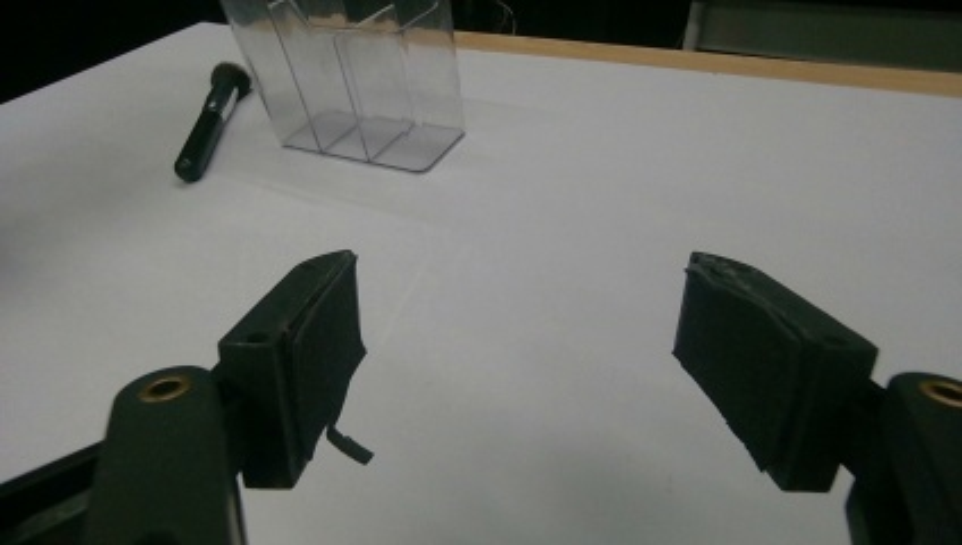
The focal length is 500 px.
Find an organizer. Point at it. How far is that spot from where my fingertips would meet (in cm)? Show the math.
Where the fingertips would meet: pixel (519, 301), depth: about 11.2 cm
Organizer: pixel (352, 62), depth: about 26.9 cm
Forward = object depth - fingertip depth = 26.9 - 11.2 = 15.7 cm
Right of the fingertips: about -7.8 cm
Down from the fingertips: about -12.1 cm
Straight-line distance = sqrt(forward^2 + right^2 + down^2) = sqrt(15.7^2 + (-7.8)^2 + (-12.1)^2) = 21.3 cm
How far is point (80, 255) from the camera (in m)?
0.280
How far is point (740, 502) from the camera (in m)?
0.153
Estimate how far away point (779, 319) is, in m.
0.076
